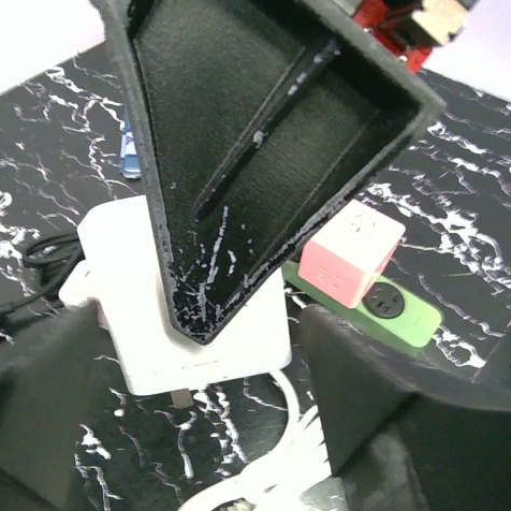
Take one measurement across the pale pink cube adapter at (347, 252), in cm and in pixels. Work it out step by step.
Actual size ~ 8.0 cm
Edge pixels: (322, 290), (375, 211)
Apparent size = sqrt((375 - 322)**2 + (290 - 211)**2) = 95 px
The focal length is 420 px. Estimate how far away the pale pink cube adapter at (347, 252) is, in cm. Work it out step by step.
Depth = focal length * actual size / apparent size = 420 * 8.0 / 95 = 35.4 cm
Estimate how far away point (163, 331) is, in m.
0.12
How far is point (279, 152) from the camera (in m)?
0.09
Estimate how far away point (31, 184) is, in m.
0.52
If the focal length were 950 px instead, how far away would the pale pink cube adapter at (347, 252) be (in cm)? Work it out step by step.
Depth = focal length * actual size / apparent size = 950 * 8.0 / 95 = 80.0 cm
